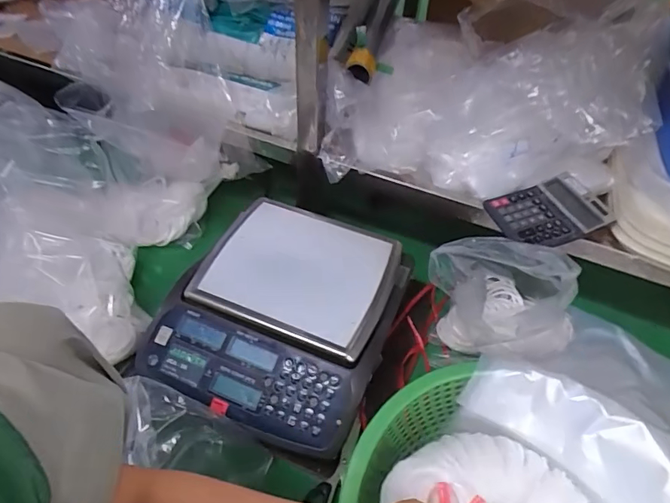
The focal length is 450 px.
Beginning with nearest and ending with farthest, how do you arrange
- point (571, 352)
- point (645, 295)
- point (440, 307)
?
point (571, 352)
point (440, 307)
point (645, 295)

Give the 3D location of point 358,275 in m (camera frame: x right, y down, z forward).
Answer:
(0.042, 0.043, 0.792)

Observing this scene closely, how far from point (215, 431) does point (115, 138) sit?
544 millimetres

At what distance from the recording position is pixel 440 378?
2.005 feet

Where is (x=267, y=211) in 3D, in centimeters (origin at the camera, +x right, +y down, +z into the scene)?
(-12.5, -7.4, 82.7)

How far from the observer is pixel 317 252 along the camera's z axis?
0.817 m

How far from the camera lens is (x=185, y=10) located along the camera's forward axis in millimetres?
840

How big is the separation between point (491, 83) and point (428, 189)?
0.199 metres

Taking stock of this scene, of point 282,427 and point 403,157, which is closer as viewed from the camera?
point 282,427

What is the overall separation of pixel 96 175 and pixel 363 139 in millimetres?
466

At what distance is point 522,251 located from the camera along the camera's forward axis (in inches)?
26.39

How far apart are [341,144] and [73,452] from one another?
2.134ft

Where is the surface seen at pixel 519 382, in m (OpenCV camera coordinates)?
(0.252, 0.179, 0.613)

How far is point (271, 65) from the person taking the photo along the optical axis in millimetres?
878

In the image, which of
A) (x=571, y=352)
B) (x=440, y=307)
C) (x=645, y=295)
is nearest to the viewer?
(x=571, y=352)

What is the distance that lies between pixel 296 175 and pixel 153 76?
13.00 inches

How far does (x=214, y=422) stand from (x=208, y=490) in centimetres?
24.3

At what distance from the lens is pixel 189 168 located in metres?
0.870

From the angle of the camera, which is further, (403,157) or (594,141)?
(403,157)

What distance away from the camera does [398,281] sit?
766mm

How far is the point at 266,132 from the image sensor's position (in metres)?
0.883

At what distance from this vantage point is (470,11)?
29.34 inches

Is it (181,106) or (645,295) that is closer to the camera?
(181,106)
